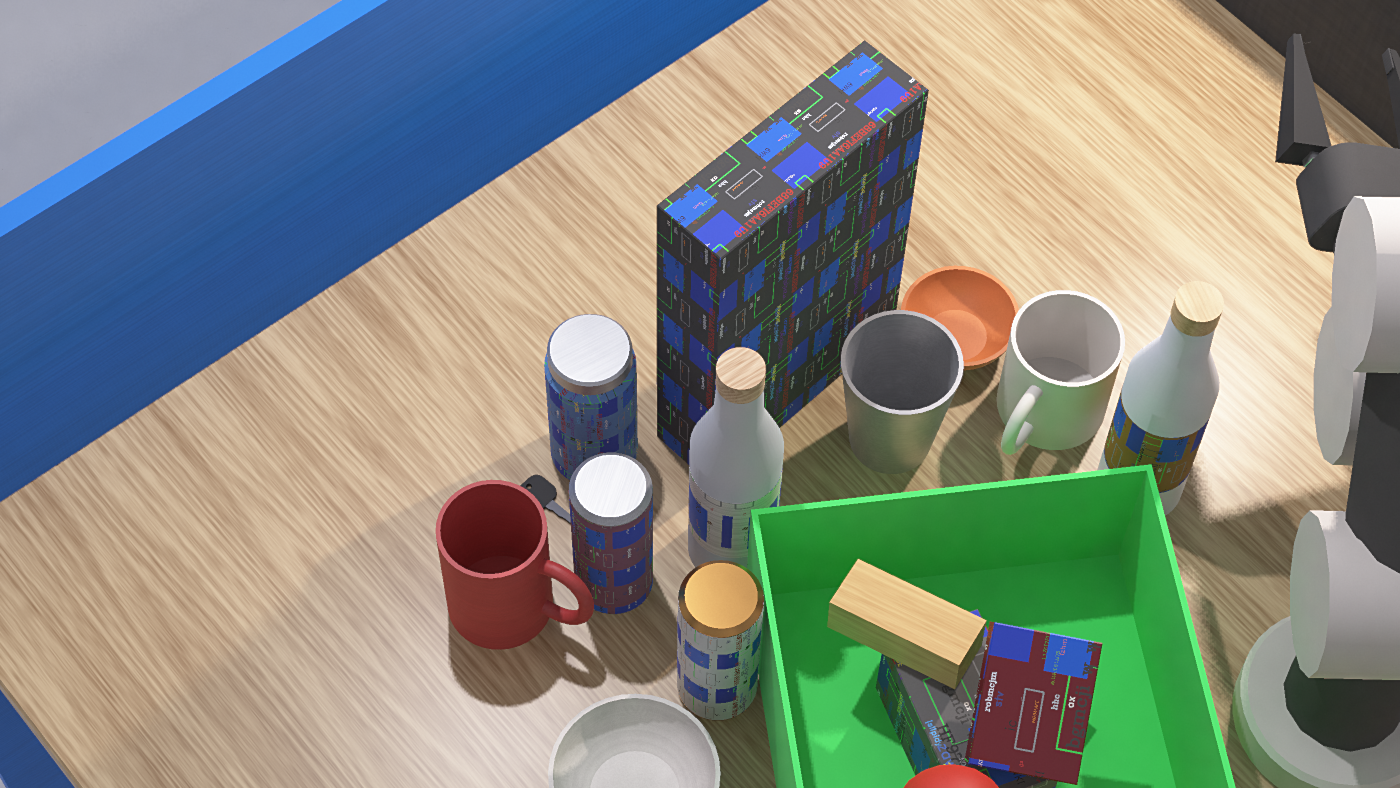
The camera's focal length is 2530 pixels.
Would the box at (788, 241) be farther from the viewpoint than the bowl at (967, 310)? No.
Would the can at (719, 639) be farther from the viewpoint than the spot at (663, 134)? No.
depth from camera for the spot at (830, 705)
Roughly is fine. 1.7 m.
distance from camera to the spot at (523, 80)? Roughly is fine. 1.9 m.
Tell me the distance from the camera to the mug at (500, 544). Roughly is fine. 1.7 m.
